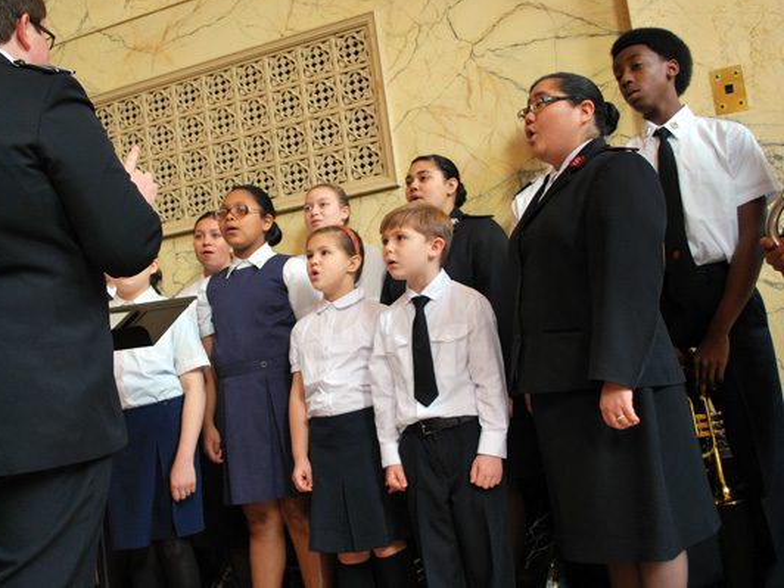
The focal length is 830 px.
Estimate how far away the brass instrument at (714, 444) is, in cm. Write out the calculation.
Opposite edges: (700, 395), (731, 506)
Actual size ≈ 33.9 cm
Apparent size = √((731 − 700)² + (506 − 395)²) = 115 px
Distance = focal length × actual size ÷ apparent size = 830 × 33.9 ÷ 115 = 244.7 cm
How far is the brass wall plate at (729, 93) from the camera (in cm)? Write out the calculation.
Opposite edges: (724, 67), (733, 113)
Actual size ≈ 18.2 cm
Apparent size = √((733 − 724)² + (113 − 67)²) = 47 px
Distance = focal length × actual size ÷ apparent size = 830 × 18.2 ÷ 47 = 321.4 cm
